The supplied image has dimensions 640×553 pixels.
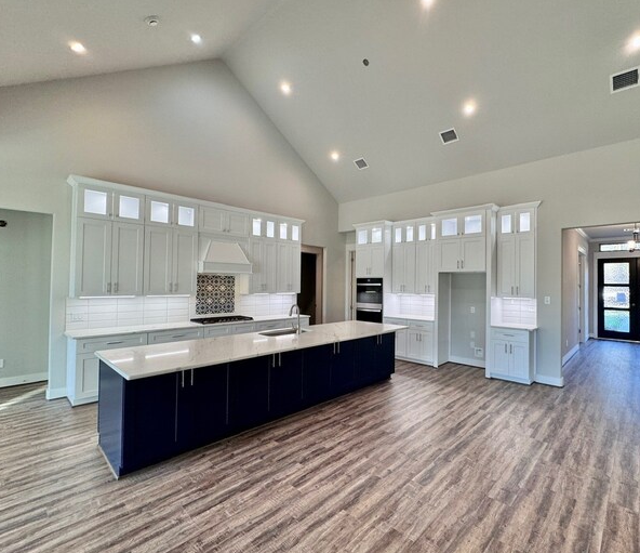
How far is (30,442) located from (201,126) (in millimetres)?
5076

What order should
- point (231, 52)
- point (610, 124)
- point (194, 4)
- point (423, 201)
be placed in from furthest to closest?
1. point (423, 201)
2. point (231, 52)
3. point (610, 124)
4. point (194, 4)

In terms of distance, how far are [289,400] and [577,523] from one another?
2560 millimetres

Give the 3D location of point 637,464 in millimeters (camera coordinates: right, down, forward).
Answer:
(2822, 1675, 2960)

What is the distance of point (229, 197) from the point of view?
629 centimetres

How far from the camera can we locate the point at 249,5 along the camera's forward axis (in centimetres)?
445

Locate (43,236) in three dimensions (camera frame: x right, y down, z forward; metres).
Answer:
(-4.11, -0.59, 4.91)

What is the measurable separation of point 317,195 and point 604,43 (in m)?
5.43

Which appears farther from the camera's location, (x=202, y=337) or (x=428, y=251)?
(x=428, y=251)

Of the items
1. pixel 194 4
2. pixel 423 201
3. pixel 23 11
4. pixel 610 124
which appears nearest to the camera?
pixel 23 11

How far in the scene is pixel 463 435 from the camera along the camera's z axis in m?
3.45

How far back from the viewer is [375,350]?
493 centimetres

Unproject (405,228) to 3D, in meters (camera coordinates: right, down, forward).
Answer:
(1.79, -0.99, 6.91)

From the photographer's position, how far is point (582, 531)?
84.3 inches

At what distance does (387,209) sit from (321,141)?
210 cm

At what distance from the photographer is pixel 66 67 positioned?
4098 mm

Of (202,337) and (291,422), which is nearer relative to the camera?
(291,422)

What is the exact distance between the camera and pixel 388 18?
176 inches

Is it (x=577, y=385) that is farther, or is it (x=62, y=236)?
(x=577, y=385)

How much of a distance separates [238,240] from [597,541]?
219 inches

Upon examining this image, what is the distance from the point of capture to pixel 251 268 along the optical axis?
19.5 feet

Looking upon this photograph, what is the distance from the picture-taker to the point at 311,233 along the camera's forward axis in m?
7.92

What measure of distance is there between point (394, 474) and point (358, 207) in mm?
6446
